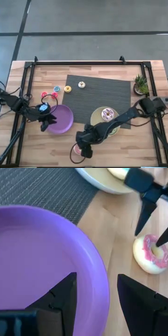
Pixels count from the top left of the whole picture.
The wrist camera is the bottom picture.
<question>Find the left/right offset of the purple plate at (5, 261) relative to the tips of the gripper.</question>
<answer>10.6 centimeters left.</answer>
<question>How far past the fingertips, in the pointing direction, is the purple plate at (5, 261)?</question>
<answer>6.8 centimeters.</answer>
